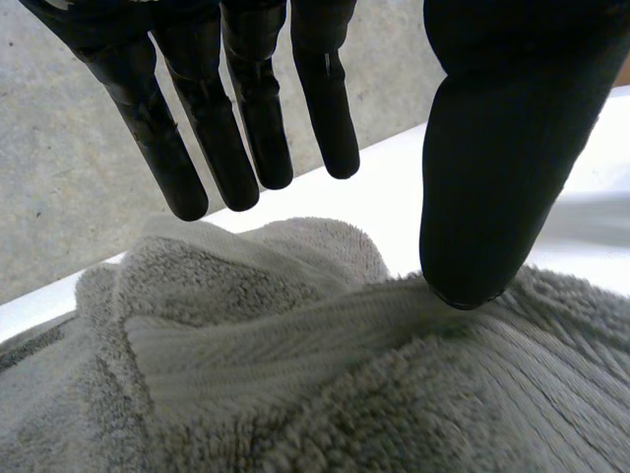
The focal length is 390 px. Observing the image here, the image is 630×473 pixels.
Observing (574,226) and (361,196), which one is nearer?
(574,226)

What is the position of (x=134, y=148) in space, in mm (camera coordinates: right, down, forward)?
(-288, -145, 610)

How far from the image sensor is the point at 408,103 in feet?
2.901

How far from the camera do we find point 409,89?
34.62 inches

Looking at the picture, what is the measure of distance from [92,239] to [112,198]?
0.072 m

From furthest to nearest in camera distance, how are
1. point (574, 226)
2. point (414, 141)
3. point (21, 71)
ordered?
point (414, 141)
point (21, 71)
point (574, 226)

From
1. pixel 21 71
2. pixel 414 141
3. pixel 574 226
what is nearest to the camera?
pixel 574 226

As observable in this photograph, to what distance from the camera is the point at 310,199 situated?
624 millimetres

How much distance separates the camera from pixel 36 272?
56.8 cm

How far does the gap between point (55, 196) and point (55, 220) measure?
0.115ft

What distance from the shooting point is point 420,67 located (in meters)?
0.886

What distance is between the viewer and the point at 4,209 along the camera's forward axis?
1.764ft

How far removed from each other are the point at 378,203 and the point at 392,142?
1.061 ft

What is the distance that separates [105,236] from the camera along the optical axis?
0.608 m

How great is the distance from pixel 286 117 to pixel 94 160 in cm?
33.9

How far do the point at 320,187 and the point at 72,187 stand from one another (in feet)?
1.262

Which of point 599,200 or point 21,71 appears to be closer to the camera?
point 599,200

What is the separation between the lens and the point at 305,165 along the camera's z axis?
77.1cm

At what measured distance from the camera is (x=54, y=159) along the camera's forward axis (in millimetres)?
559

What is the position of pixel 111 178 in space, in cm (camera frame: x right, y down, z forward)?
(-31.9, -9.5, 60.0)

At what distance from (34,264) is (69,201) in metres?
0.105

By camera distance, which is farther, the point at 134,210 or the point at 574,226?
the point at 134,210

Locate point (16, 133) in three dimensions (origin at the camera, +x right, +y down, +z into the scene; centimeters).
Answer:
(-41.6, -14.8, 53.2)
